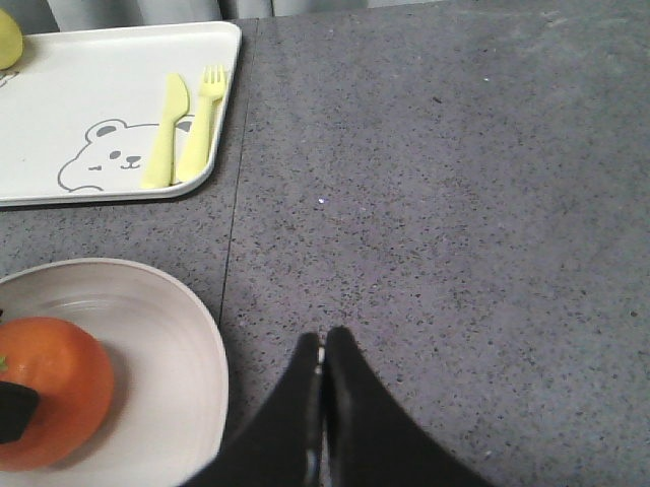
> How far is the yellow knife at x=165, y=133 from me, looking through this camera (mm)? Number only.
429
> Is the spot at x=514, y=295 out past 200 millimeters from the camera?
yes
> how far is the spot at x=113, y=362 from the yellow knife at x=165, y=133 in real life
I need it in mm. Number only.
211
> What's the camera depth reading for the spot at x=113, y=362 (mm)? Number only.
292
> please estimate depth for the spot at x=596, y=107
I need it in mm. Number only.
420
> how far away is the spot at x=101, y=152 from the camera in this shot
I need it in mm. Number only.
423
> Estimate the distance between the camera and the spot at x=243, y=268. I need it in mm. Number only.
332
